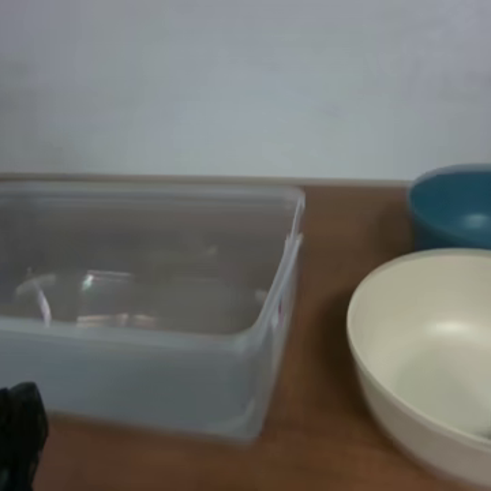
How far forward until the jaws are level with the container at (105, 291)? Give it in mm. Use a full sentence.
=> Ignoring sideways offset, the container at (105, 291) is ahead of the fingertips along the approach axis by 305 millimeters.
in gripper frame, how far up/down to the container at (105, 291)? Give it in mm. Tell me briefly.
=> You'd move 153 millimeters down.
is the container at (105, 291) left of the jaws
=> yes
